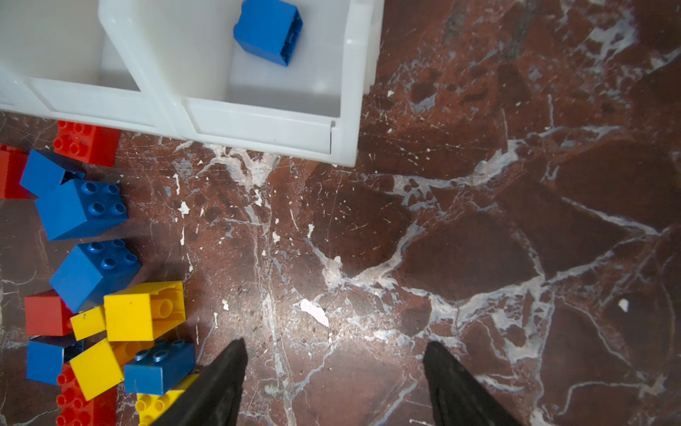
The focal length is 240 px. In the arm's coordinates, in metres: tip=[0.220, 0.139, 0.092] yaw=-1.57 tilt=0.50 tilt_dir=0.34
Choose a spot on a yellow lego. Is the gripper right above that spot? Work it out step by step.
Yellow lego: pixel (145, 309)
Spot straight below the gripper: (349, 286)
Gap right in the image ~ -0.143 m
Gap up in the image ~ -0.012 m
Image right, in the arm's axes = (cos(yaw), sin(yaw)) = (cos(-1.57), sin(-1.57)) = (0.001, -1.000)
Image up, in the arm's axes = (-sin(yaw), cos(yaw)) = (1.000, 0.001)
Move = gap right * image right + gap up * image up = -0.143 * (0.001, -1.000) + (-0.012) * (1.000, 0.001) = (-0.012, 0.143) m
Goal = tip + move = (0.220, 0.139) + (-0.012, 0.143) = (0.208, 0.282) m
Distance to move = sqrt((-0.012)**2 + 0.143**2) = 0.144 m
Lined up (within 0.02 m)? 0.144 >= 0.02, so no
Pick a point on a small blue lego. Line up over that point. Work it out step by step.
Small blue lego: pixel (159, 367)
Spot straight below the gripper: (349, 286)
Gap right in the image ~ -0.132 m
Gap up in the image ~ -0.051 m
Image right, in the arm's axes = (cos(yaw), sin(yaw)) = (cos(-1.57), sin(-1.57)) = (0.001, -1.000)
Image up, in the arm's axes = (-sin(yaw), cos(yaw)) = (1.000, 0.001)
Move = gap right * image right + gap up * image up = -0.132 * (0.001, -1.000) + (-0.051) * (1.000, 0.001) = (-0.051, 0.132) m
Goal = tip + move = (0.220, 0.139) + (-0.051, 0.132) = (0.169, 0.271) m
Distance to move = sqrt((-0.051)**2 + 0.132**2) = 0.142 m
Lined up before the move (within 0.02 m)? 0.142 >= 0.02, so no
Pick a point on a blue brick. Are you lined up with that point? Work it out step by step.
Blue brick: pixel (53, 351)
Spot straight below the gripper: (349, 286)
Gap right in the image ~ -0.253 m
Gap up in the image ~ -0.058 m
Image right, in the arm's axes = (cos(yaw), sin(yaw)) = (cos(-1.57), sin(-1.57)) = (0.001, -1.000)
Image up, in the arm's axes = (-sin(yaw), cos(yaw)) = (1.000, 0.001)
Move = gap right * image right + gap up * image up = -0.253 * (0.001, -1.000) + (-0.058) * (1.000, 0.001) = (-0.058, 0.253) m
Goal = tip + move = (0.220, 0.139) + (-0.058, 0.253) = (0.162, 0.392) m
Distance to move = sqrt((-0.058)**2 + 0.253**2) = 0.260 m
Lined up (within 0.02 m)? 0.260 >= 0.02, so no
